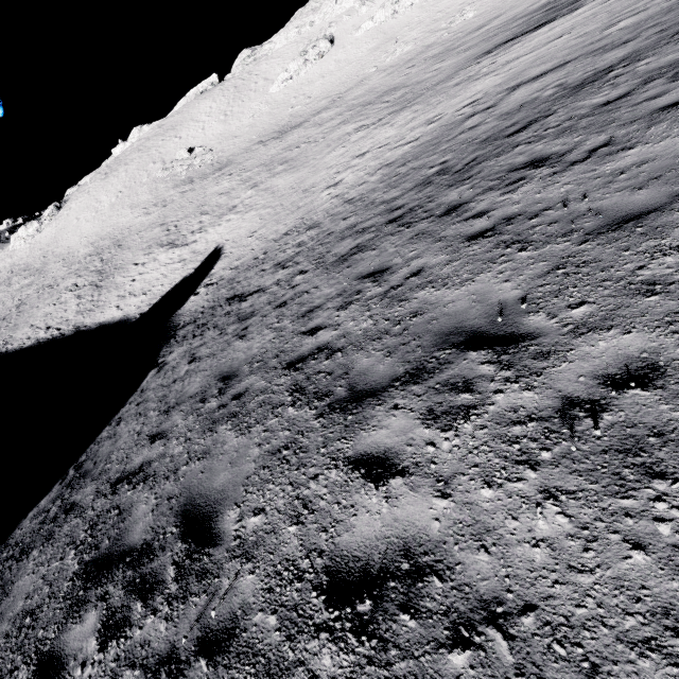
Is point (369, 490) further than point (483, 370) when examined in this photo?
No

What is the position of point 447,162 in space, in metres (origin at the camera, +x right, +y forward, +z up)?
(3.58, 11.29, 5.87)

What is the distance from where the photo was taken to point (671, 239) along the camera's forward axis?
12.1ft

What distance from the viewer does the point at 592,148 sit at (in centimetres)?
645

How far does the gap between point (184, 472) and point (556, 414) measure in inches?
206

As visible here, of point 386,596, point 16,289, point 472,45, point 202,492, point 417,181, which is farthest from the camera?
point 16,289

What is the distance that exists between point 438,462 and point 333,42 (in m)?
71.5

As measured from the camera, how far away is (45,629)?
4164 mm

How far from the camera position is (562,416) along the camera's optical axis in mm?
2832

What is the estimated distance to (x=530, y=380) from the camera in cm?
325

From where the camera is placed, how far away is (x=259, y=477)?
13.9ft

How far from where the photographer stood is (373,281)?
7.35m

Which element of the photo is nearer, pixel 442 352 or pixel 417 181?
pixel 442 352

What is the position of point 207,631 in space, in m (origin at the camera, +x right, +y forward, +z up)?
(-1.17, 3.02, -2.60)

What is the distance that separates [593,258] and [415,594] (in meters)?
4.11

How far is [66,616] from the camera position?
414 centimetres

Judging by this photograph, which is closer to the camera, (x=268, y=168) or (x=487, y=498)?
(x=487, y=498)

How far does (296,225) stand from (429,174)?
10195 millimetres

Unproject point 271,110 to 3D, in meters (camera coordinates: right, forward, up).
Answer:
(-10.90, 54.09, 36.43)

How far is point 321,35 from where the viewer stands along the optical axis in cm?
5722

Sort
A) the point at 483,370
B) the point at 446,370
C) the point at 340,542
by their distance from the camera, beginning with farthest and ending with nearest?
1. the point at 446,370
2. the point at 483,370
3. the point at 340,542

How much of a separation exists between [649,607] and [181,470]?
5.67 metres

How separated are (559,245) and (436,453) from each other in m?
3.49
